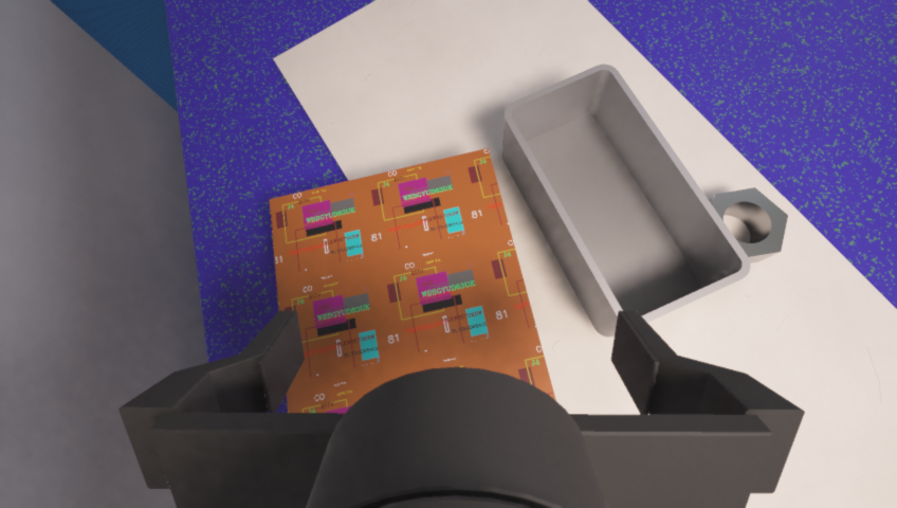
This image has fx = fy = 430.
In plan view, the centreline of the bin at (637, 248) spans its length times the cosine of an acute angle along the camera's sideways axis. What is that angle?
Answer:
66°.
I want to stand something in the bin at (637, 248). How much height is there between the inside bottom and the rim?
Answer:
1.7 inches.
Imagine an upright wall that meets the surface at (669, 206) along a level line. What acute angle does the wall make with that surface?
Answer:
0°.
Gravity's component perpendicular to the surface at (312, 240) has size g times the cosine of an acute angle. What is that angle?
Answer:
0°.
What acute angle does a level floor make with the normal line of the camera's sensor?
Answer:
72°.
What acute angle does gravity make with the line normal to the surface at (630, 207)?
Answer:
0°.
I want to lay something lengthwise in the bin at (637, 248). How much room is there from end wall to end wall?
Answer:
5.1 inches.
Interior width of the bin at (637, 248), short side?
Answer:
2.4 inches.
